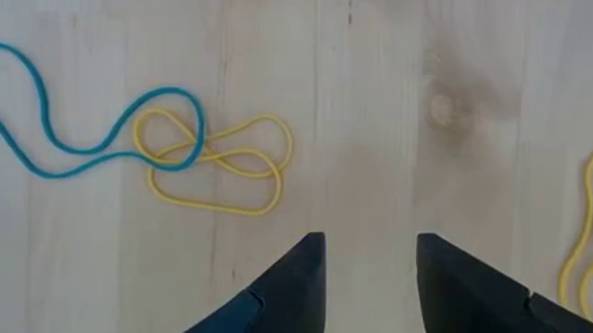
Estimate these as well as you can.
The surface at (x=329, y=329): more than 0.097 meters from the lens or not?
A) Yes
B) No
A
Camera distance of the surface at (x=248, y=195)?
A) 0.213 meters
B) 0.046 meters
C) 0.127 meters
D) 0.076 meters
A
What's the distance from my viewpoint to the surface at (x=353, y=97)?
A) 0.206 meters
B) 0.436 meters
A
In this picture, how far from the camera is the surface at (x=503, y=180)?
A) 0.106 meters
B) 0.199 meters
B
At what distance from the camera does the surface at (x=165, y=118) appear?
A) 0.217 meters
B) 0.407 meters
A
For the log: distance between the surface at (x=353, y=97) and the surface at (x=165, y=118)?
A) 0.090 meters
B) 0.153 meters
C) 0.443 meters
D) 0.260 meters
A
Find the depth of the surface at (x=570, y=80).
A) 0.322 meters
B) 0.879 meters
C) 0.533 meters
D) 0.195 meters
D
